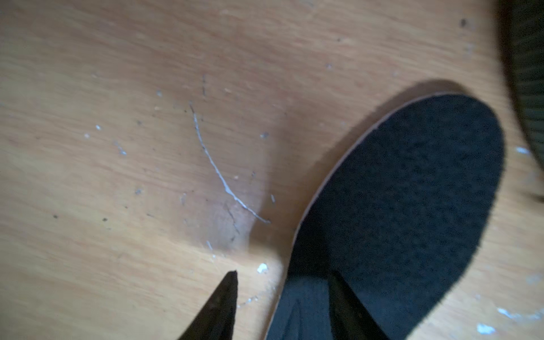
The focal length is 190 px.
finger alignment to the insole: 56 mm to the right / 25 mm up
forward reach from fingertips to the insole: 8 mm
